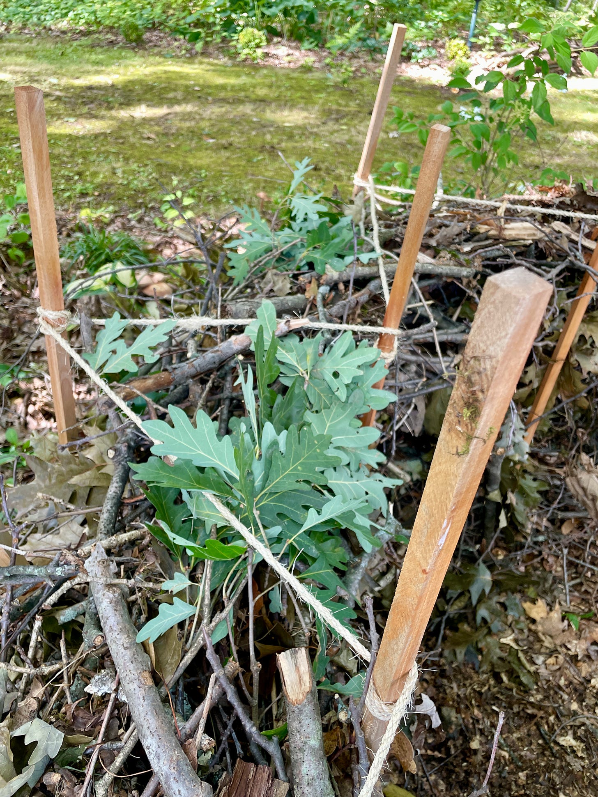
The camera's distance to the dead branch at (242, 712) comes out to 73.2 cm.
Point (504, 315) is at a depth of 49.7 cm.
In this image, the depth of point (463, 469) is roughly 55.2 cm.
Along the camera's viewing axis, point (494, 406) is 53.3 cm out.
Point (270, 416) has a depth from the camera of 89.8 cm.
